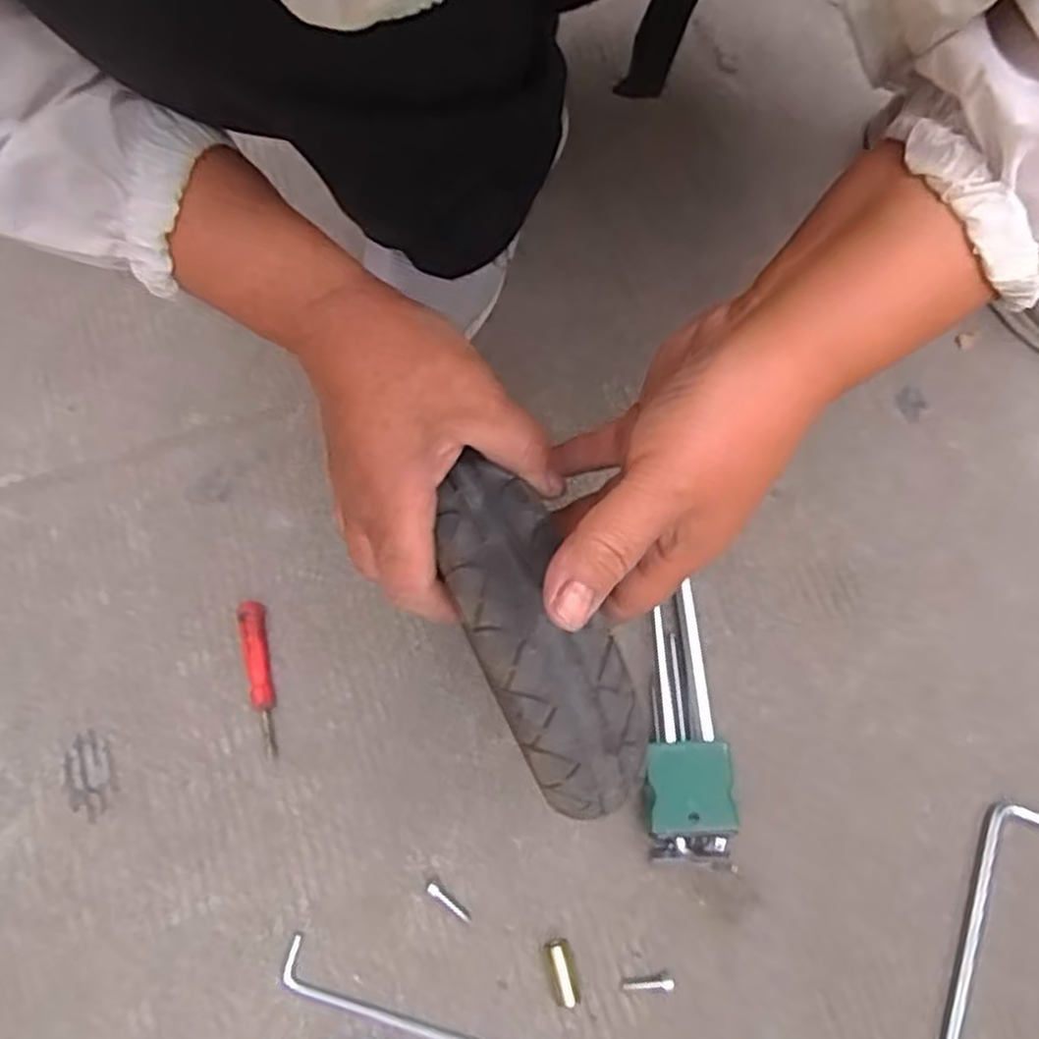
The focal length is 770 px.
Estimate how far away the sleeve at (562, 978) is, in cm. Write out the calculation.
Edge pixels: (555, 938), (571, 1009)
Physical size across the view ~ 4.0 cm
Size in pixels = sqrt((571 - 555)**2 + (1009 - 938)**2) = 73 px
Distance = focal length * physical size / size in pixels = 770 * 4.0 / 73 = 42.2 cm
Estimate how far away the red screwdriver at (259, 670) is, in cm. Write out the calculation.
Edge pixels: (251, 600), (269, 756)
Physical size across the view ~ 9.4 cm
Size in pixels = sqrt((269 - 251)**2 + (756 - 600)**2) = 157 px
Distance = focal length * physical size / size in pixels = 770 * 9.4 / 157 = 46.1 cm
